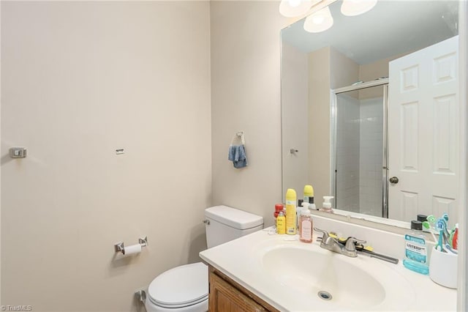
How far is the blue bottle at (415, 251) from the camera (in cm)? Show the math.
Edges: (416, 220), (416, 272)
Real size ≈ 18.7 cm
Size in the image = 272 − 220 = 52 px
Focal length ≈ 220 px
Distance from the camera = focal length × real size ÷ size in the image = 220 × 18.7 ÷ 52 = 79.1 cm
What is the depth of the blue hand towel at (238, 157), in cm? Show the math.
Edges: (237, 144), (237, 168)
Real size ≈ 16.4 cm
Size in the image = 168 − 144 = 24 px
Distance from the camera = focal length × real size ÷ size in the image = 220 × 16.4 ÷ 24 = 150.3 cm
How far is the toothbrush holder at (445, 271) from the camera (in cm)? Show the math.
Edges: (443, 251), (443, 287)
Real size ≈ 11.0 cm
Size in the image = 287 − 251 = 36 px
Distance from the camera = focal length × real size ÷ size in the image = 220 × 11.0 ÷ 36 = 67.2 cm
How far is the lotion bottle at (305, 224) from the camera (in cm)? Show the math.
Edges: (306, 209), (305, 242)
Real size ≈ 15.6 cm
Size in the image = √((306 − 305)² + (242 − 209)²) = 33 px
Distance from the camera = focal length × real size ÷ size in the image = 220 × 15.6 ÷ 33 = 104.0 cm
